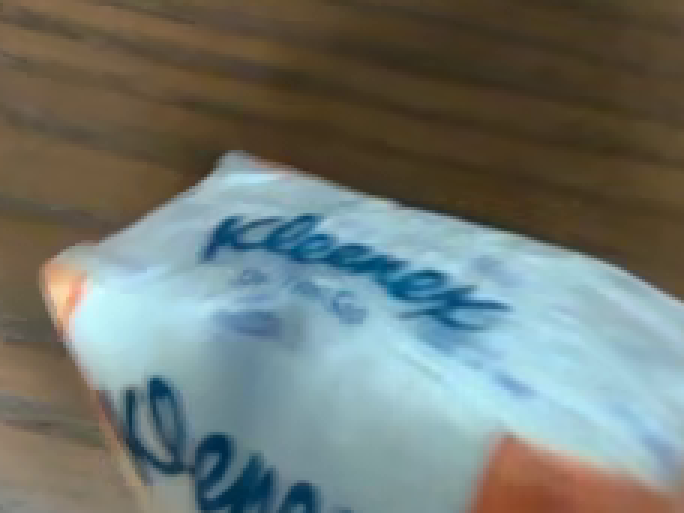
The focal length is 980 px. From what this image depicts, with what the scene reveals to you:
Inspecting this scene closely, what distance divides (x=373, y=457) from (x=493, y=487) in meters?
0.010

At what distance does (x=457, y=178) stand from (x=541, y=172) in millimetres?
13

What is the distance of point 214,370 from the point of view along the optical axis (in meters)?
0.091

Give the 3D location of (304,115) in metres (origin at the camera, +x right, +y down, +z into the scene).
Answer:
(-0.005, -0.020, 0.144)

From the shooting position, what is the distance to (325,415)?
0.084m

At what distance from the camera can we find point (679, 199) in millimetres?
151

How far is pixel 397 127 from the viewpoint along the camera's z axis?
5.74 inches

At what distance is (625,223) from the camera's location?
0.150m

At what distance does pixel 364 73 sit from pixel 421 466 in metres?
0.078

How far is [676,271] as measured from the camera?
0.150 meters

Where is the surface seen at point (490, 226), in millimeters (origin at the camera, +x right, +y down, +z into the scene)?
(22, -4, 147)

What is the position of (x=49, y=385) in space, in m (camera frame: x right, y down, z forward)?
(-0.041, 0.018, 0.137)

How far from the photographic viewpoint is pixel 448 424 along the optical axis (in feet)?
0.270

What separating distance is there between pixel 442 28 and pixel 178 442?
8.2 cm

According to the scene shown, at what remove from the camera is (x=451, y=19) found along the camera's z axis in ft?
0.485

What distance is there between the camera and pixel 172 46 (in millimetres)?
142

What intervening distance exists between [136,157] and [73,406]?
1.42 inches

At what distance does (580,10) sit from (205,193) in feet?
0.208
